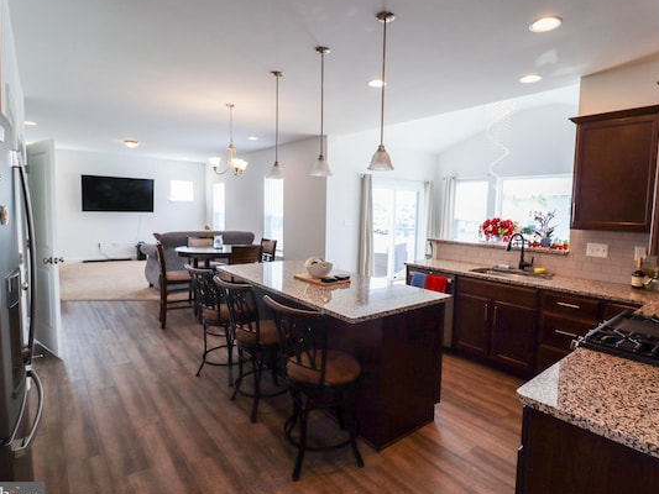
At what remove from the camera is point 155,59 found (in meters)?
3.34

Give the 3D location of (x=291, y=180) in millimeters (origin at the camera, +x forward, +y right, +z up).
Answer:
(7153, -698, 1235)

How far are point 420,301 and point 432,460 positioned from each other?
923 mm

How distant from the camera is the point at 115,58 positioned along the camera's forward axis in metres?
3.35

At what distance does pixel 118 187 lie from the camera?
973cm

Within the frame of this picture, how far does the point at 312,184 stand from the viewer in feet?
21.8

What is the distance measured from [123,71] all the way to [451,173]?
6665mm

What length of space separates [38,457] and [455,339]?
3.21 metres

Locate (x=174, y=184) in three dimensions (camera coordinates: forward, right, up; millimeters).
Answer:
(10606, -4159, 1694)

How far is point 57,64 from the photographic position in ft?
11.7

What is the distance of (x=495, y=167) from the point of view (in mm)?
7771

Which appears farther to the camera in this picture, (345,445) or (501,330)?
(501,330)

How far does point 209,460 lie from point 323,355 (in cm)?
98

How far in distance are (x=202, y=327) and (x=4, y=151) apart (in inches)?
135

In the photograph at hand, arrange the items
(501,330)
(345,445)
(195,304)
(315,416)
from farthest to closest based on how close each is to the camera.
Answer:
(195,304) > (501,330) > (315,416) > (345,445)

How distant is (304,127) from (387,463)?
191 inches

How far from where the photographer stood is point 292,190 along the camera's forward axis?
712 centimetres

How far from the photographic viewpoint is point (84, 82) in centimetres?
403

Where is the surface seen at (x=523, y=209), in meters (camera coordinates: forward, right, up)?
(7.42, 3.93, 0.76)

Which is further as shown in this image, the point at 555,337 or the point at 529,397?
the point at 555,337

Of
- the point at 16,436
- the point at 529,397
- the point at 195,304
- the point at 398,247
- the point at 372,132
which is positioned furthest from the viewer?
the point at 398,247

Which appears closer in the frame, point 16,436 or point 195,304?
point 16,436

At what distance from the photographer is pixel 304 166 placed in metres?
6.83
